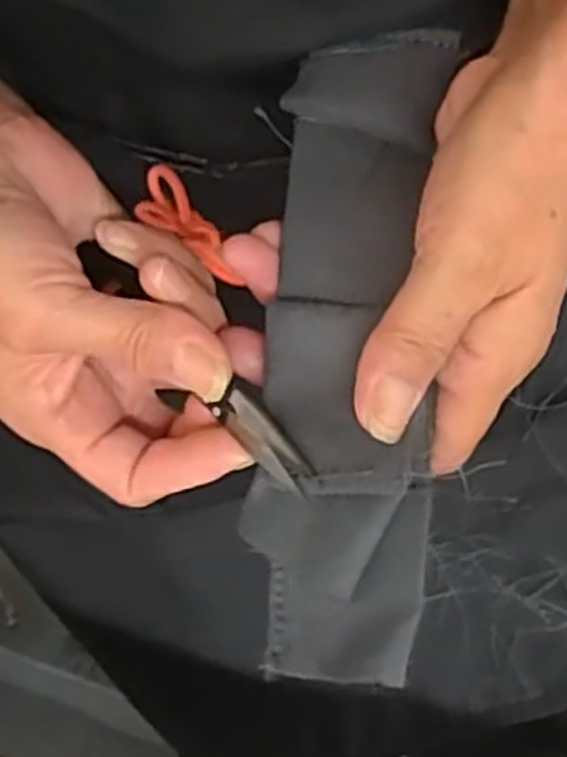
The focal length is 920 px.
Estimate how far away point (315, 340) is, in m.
0.24
